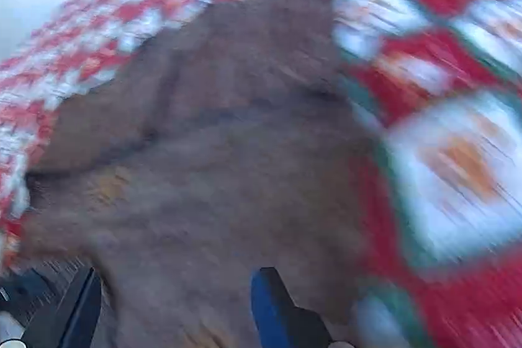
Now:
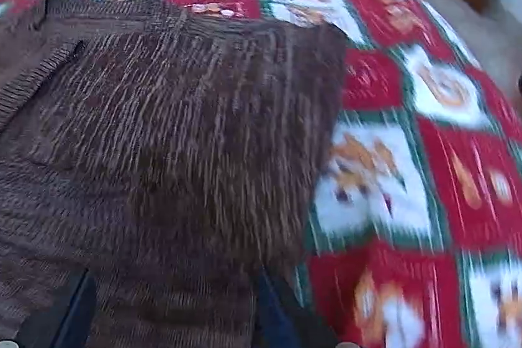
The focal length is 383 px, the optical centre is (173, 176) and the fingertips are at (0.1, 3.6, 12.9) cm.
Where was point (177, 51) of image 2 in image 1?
[240, 25]
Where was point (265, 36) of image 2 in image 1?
out of view
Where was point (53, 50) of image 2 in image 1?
[164, 68]
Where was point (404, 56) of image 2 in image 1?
out of view
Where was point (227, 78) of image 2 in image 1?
[274, 19]
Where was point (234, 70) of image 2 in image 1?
[276, 12]
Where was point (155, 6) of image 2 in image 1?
[211, 9]
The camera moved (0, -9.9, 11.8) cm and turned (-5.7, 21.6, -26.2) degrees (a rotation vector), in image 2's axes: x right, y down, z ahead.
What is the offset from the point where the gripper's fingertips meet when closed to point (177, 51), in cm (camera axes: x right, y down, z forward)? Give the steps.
In image 1: (240, 25)
Lens distortion: too large to triangulate
Depth by eye ≈ 27.2 cm
Right of the camera ≈ 0.2 cm
Down from the camera ≈ -9.3 cm
From the fingertips = (right, down, depth) - fingertips = (0.2, -9.3, 27.2) - (0.1, 3.6, 12.9) = (0.1, -12.9, 14.3) cm
Would closing now pinch that exact spot? no
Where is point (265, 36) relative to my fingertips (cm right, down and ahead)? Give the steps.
In image 1: out of view, so can't triangulate
Depth by eye ≈ 26.4 cm
Right of the camera ≈ 6.8 cm
Down from the camera ≈ -10.3 cm
From the fingertips = (right, down, depth) - fingertips = (6.8, -10.3, 26.4) - (0.1, 3.6, 12.9) = (6.7, -13.9, 13.5) cm
Would closing now pinch that exact spot? no
